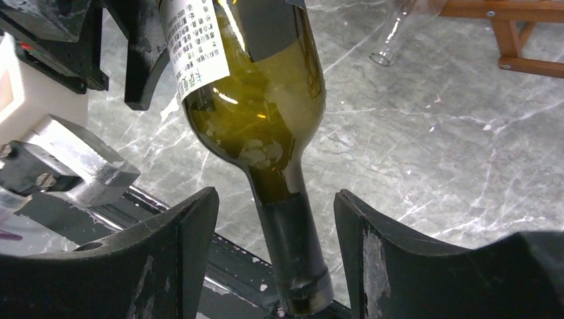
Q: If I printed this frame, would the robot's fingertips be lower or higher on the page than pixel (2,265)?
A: The robot's fingertips are higher in the frame.
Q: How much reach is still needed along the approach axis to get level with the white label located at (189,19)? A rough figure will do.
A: Something like 0.04 m.
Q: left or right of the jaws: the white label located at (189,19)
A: Left.
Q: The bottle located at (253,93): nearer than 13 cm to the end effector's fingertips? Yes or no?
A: yes
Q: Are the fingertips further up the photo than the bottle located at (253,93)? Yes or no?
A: No.
